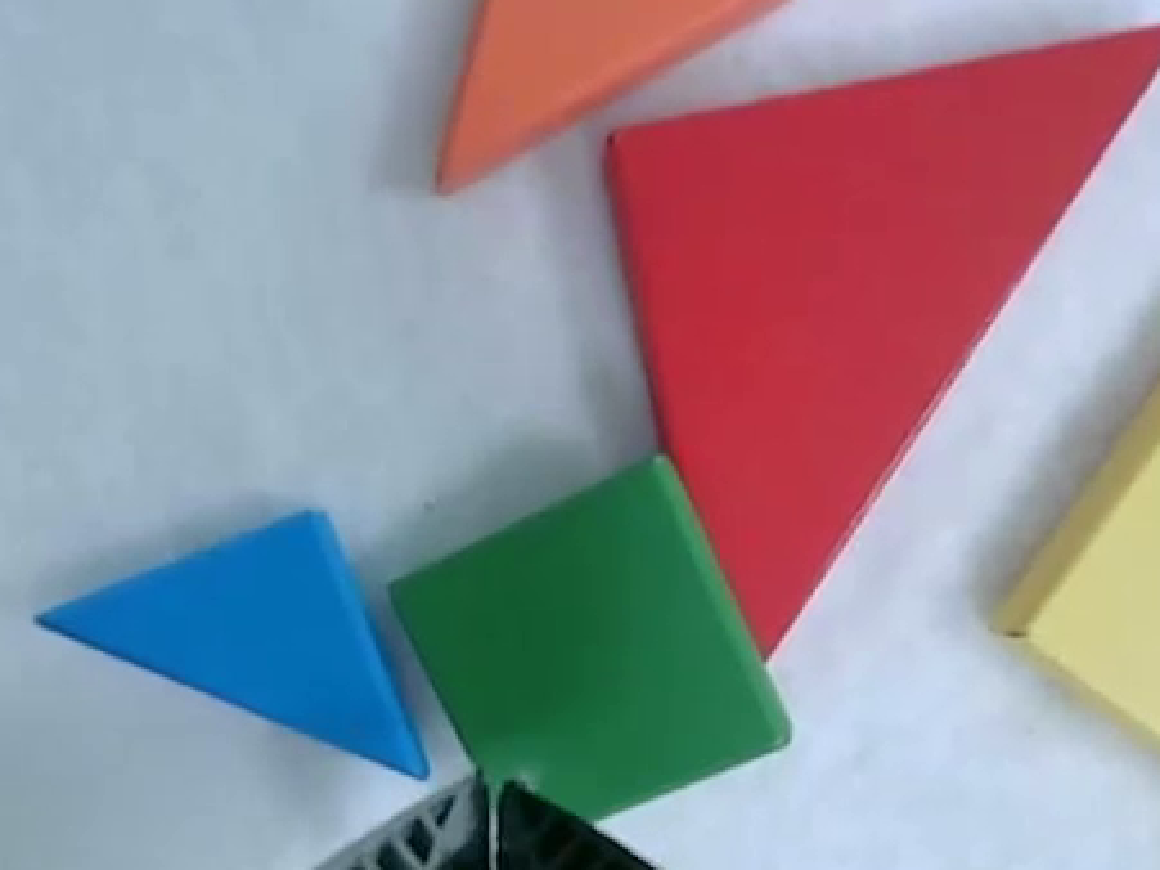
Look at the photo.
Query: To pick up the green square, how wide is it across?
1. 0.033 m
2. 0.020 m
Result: 1
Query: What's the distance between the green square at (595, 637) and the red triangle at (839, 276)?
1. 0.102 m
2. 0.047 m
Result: 2
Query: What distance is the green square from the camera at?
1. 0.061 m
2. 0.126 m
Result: 2
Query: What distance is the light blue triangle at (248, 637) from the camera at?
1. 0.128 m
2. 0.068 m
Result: 1
